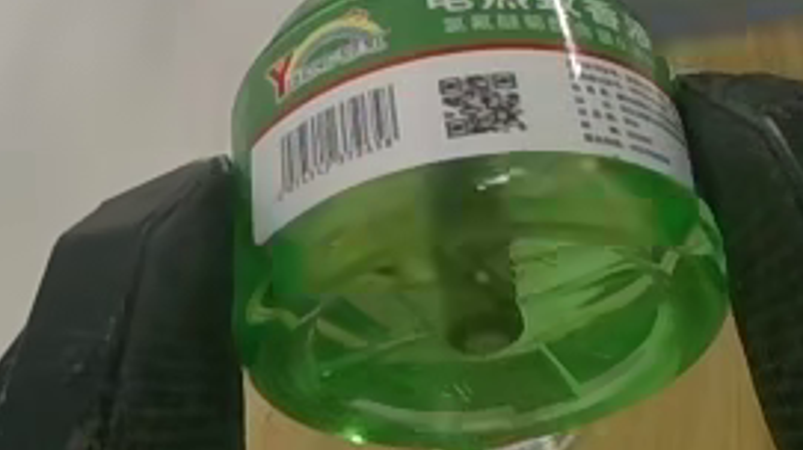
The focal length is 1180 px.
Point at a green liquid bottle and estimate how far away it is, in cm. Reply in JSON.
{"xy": [481, 250], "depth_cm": 9.1}
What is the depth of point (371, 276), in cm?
9.3
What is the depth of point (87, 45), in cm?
41.7
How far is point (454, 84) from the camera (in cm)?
9.3
